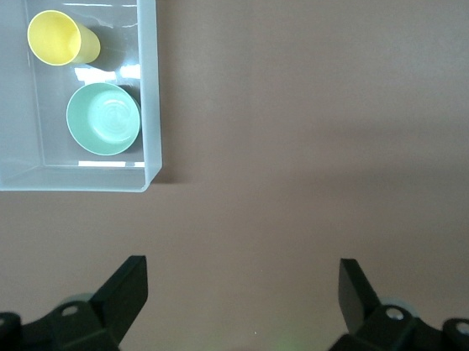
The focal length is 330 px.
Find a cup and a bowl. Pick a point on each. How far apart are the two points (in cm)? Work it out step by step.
Cup: at (56, 37), depth ≈ 51.5 cm
Bowl: at (102, 118), depth ≈ 57.0 cm
Gap across the image ≈ 13.3 cm
Depth gap = 57.0 - 51.5 = 5.5 cm
Total distance = √(gap across the image² + depth gap²) = √(13.3² + 5.5²) = 14.4 cm
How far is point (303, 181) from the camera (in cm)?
59.6
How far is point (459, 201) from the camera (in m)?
0.61
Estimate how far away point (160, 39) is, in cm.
55.0
